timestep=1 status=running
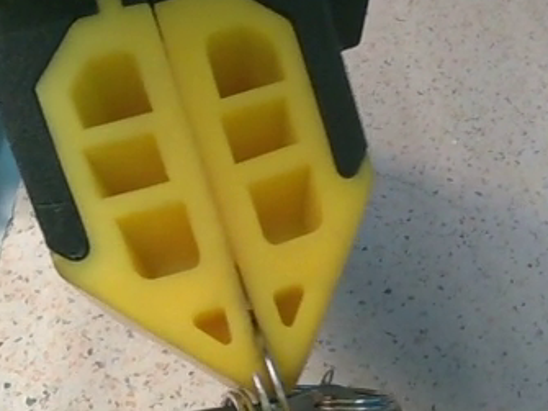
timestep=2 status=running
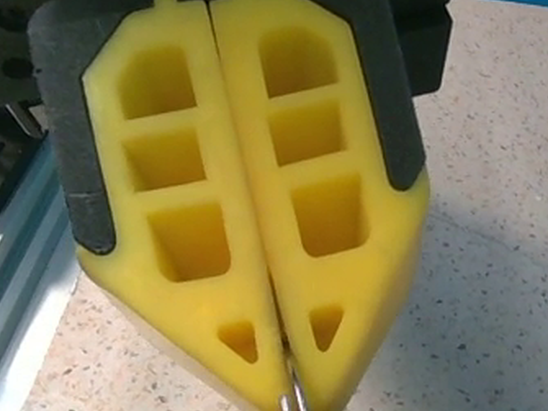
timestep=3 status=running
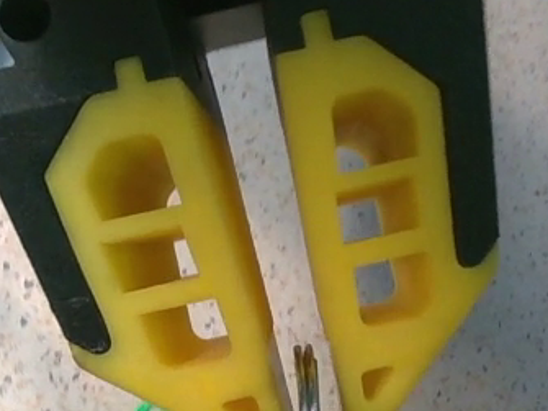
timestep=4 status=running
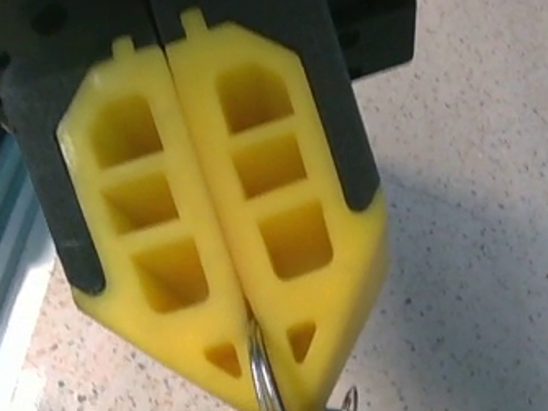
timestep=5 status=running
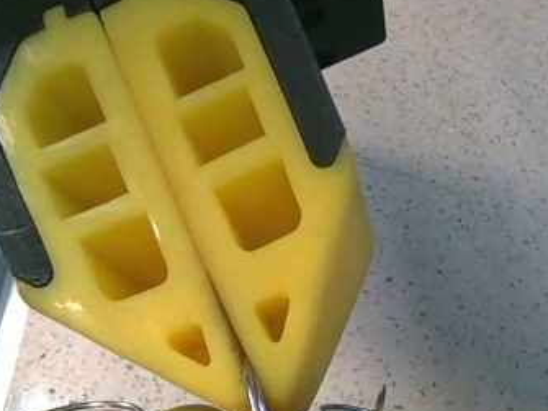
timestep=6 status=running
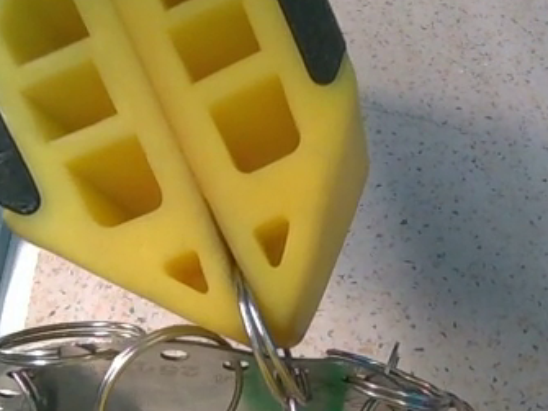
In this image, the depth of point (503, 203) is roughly three hundred thirty-nine millimetres.
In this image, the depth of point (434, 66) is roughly four hundred ten millimetres.
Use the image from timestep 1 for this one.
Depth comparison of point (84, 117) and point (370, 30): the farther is point (370, 30).
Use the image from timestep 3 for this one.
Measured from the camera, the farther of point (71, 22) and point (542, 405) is point (542, 405).
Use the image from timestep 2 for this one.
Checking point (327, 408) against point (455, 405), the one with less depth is point (327, 408).
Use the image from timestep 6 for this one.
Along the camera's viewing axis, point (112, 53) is eighty-six millimetres out.
